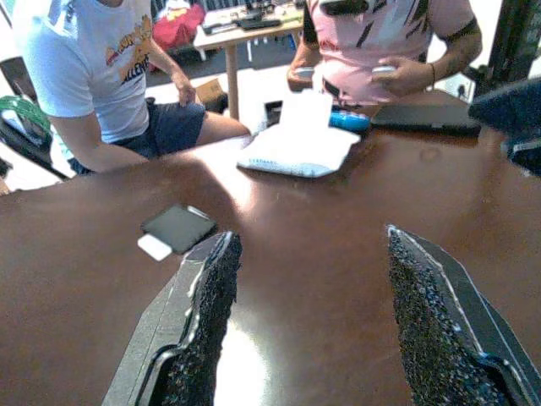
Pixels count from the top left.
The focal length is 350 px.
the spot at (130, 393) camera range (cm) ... 5.9
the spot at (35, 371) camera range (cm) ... 28.9
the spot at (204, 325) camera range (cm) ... 7.4
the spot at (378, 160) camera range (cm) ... 47.5
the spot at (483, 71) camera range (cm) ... 87.9
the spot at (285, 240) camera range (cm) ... 37.8
